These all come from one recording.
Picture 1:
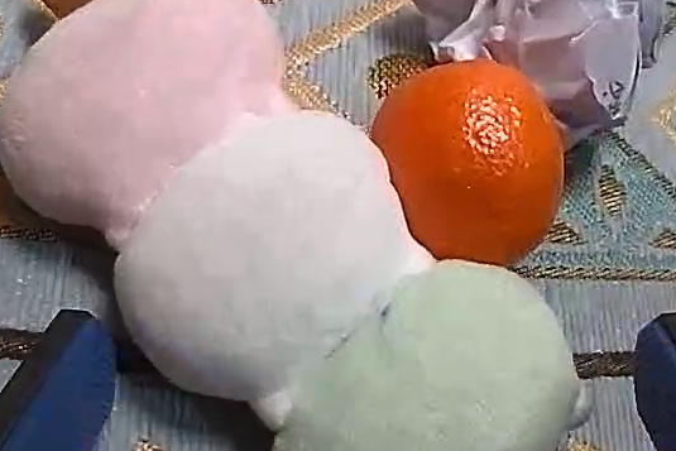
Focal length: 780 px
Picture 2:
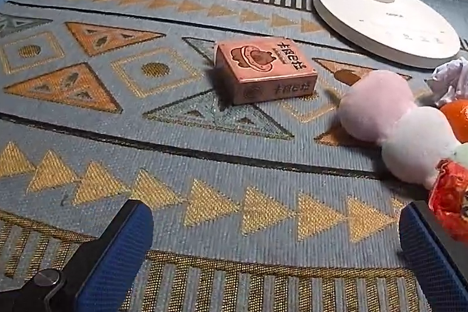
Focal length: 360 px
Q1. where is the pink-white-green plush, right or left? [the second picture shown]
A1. right

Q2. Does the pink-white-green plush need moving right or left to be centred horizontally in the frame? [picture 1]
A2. right

